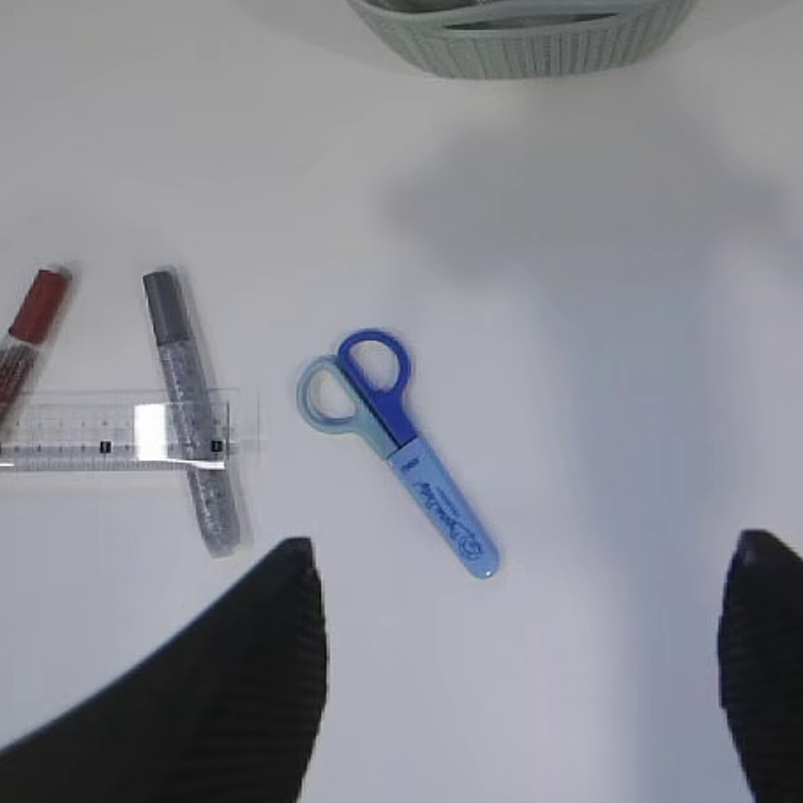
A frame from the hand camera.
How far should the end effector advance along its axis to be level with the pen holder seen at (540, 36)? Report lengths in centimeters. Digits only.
25.0

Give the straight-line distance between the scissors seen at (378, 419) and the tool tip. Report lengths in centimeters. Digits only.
27.4

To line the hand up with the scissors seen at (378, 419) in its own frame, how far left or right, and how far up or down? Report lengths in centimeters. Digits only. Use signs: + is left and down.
5.8, 10.4

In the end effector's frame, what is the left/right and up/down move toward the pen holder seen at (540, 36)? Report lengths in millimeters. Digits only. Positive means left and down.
-14, -55

